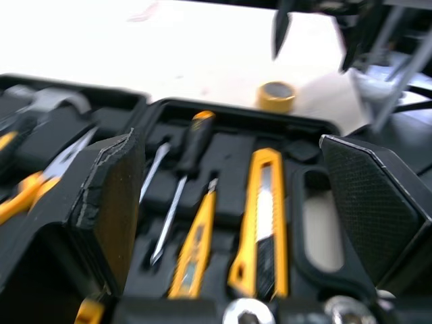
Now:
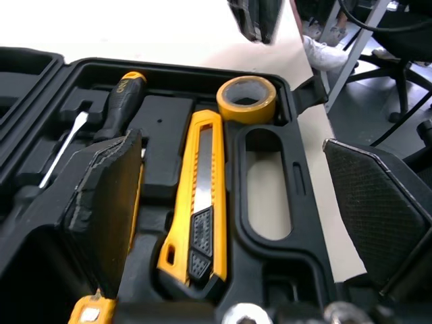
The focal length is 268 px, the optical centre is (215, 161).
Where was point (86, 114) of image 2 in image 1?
[166, 147]
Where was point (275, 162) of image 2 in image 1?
[330, 200]
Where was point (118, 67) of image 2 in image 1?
[192, 108]
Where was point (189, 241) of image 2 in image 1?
[255, 263]
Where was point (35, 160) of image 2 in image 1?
hidden
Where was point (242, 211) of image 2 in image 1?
[300, 242]
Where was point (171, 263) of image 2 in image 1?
[241, 280]
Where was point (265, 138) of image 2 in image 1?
[319, 177]
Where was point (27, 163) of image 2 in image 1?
hidden
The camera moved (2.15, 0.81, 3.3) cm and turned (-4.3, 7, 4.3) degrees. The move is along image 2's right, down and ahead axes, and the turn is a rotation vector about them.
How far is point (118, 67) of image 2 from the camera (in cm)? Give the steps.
In image 1: (192, 108)
Lens distortion: small
Corrected for the turn = (192, 108) rotated by (4.3, -7, -4.3) degrees = (153, 89)
Shift in x = 153 − 118 = 35 px
Pixels from centre = 153 − 215 = -62 px
Depth = (focal length × move right − pixels from centre × move ahead) ÷ shift = (268 × 2.15 − (-62) × 3.3) ÷ 35 = (576.2 − (-204.6)) ÷ 35 = 780.8 ÷ 35 = 22.3 cm
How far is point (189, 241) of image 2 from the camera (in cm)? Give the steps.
In image 1: (255, 263)
Lens distortion: small
Corrected for the turn = (255, 263) rotated by (4.3, -7, -4.3) degrees = (228, 238)
Shift in x = 228 − 189 = 39 px
Pixels from centre = 228 − 215 = 13 px
Depth = (focal length × move right − pixels from centre × move ahead) ÷ shift = (268 × 2.15 − 13 × 3.3) ÷ 39 = (576.2 − 42.9) ÷ 39 = 533.3 ÷ 39 = 13.7 cm
